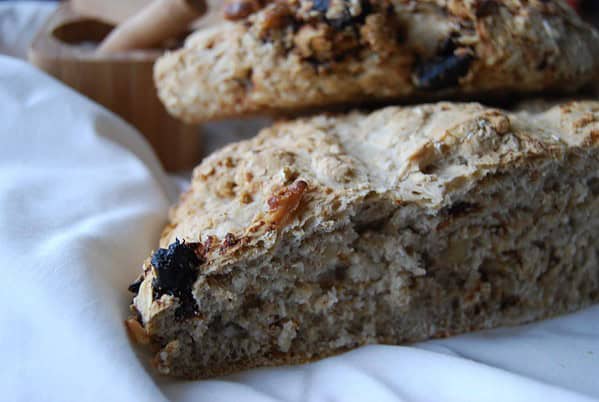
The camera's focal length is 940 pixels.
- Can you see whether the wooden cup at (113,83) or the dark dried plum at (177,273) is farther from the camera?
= wooden cup
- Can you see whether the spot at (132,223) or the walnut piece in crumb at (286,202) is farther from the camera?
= spot at (132,223)
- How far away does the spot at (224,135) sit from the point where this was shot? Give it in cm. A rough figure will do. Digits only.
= 53
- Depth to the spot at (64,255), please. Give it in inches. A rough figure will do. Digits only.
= 12
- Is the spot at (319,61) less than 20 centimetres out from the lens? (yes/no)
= No
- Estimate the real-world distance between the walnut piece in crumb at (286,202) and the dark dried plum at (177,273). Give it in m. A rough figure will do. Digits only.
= 0.04
